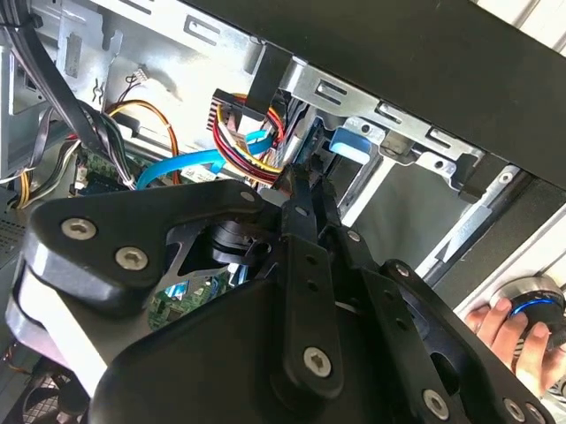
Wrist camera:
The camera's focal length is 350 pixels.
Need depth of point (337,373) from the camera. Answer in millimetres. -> 63 millimetres
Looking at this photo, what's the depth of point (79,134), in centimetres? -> 19.0 centimetres
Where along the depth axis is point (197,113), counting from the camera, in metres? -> 0.299 metres
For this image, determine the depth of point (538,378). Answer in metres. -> 0.353 metres
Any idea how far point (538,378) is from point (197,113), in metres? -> 0.422 metres
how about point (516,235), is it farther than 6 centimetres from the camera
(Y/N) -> Y
